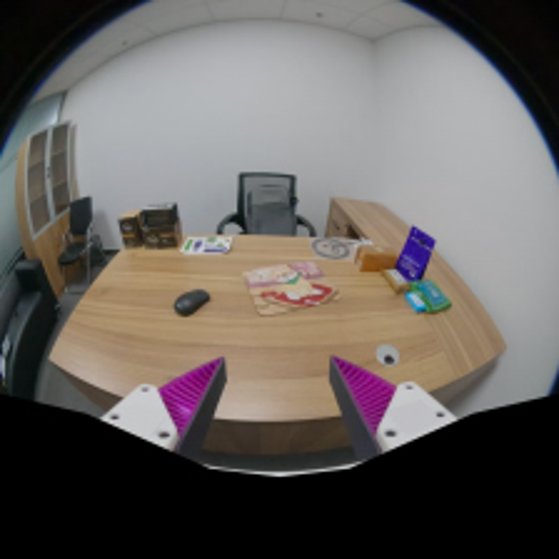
Query: What's the depth of pixel (116, 315) in this frame? In centimeters, please. No need to be exact.
Result: 48
Query: Need depth of the wooden worktop seen at (150, 345) from the camera. In centimeters, please. No need to be exact. If it isn't there, say "not visible".
Result: 43
Query: Find the mouse. Give the pixel, then the depth in centimeters. If it isn't there, say "not visible".
Result: (190, 303), 53 centimetres
Query: Pixel (365, 116) is how far from the camera? In centimeters, please. No need to be exact.
Result: 144
Query: Locate a purple box with one point. If it isn't there, say "not visible".
Result: (415, 248)
